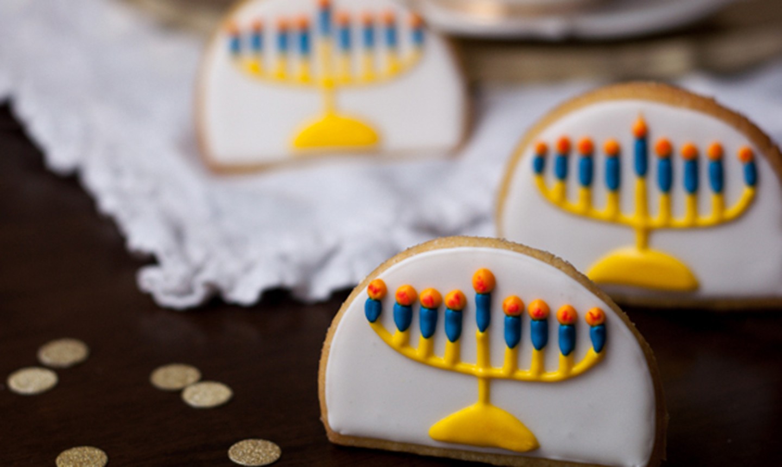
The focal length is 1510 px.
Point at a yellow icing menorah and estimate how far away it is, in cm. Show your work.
Position in the image: (484, 412)
Endpoints: (364, 311), (582, 372)
Apparent span = sqrt((582 - 364)^2 + (372 - 311)^2) = 226 px
Actual span: about 4.7 cm
Depth = focal length * actual span / apparent span = 1510 * 4.7 / 226 = 31.4 cm
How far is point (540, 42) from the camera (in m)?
0.492
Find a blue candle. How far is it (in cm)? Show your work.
Position in the image: (641, 147)
Endpoints: (639, 118), (642, 176)
Apparent span = sqrt((642 - 639)^2 + (176 - 118)^2) = 58 px
Actual span: about 1.4 cm
Depth = focal length * actual span / apparent span = 1510 * 1.4 / 58 = 36.4 cm
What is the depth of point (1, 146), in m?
0.476
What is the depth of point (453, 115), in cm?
45.3
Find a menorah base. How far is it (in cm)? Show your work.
Position in the image: (643, 271)
Endpoints: (593, 265), (697, 278)
Apparent span = sqrt((697 - 593)^2 + (278 - 265)^2) = 105 px
Actual span: about 2.6 cm
Depth = focal length * actual span / apparent span = 1510 * 2.6 / 105 = 37.4 cm
